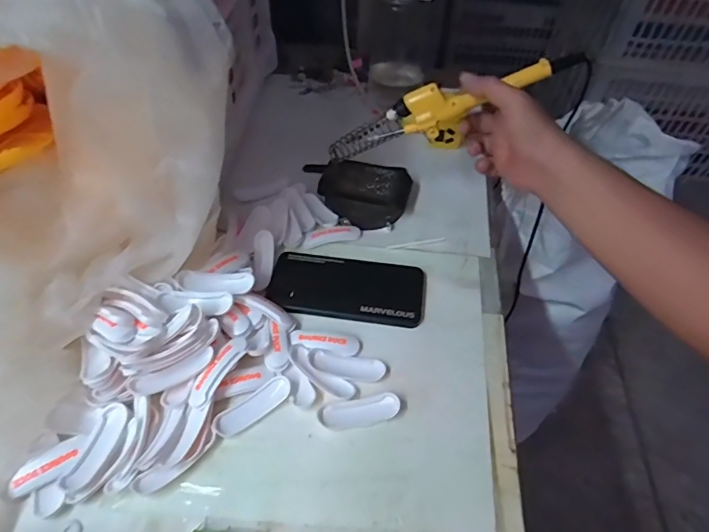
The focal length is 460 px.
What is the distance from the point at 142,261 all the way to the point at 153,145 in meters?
0.126

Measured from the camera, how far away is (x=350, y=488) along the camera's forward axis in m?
0.363

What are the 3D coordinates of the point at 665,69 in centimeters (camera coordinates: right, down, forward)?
(99.5, -62.9, 147.2)

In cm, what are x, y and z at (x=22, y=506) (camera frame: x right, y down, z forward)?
(-25.5, 18.4, 34.7)

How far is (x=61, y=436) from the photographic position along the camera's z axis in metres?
0.381

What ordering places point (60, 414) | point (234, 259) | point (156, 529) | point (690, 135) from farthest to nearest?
1. point (690, 135)
2. point (234, 259)
3. point (60, 414)
4. point (156, 529)

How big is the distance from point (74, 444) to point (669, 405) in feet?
4.195

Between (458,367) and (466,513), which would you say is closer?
(466,513)

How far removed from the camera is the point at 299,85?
76.2 cm

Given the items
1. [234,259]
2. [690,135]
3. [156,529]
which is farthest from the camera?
[690,135]

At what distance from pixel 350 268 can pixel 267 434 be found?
0.192 m

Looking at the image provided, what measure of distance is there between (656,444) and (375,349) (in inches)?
42.77

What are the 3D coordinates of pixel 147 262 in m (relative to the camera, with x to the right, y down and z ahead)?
(-0.189, -0.003, 0.416)

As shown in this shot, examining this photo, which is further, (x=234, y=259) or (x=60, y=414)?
(x=234, y=259)

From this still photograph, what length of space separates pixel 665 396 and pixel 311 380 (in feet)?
3.651

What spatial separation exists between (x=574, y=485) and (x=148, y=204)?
1.096m

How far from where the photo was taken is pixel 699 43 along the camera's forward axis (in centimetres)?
142.7

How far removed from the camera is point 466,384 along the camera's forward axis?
1.395 ft

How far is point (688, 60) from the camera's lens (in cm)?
145.9

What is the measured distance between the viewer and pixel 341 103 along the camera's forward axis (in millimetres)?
744

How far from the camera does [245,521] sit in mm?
345

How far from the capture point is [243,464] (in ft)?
1.223

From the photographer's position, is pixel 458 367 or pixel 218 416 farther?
pixel 458 367
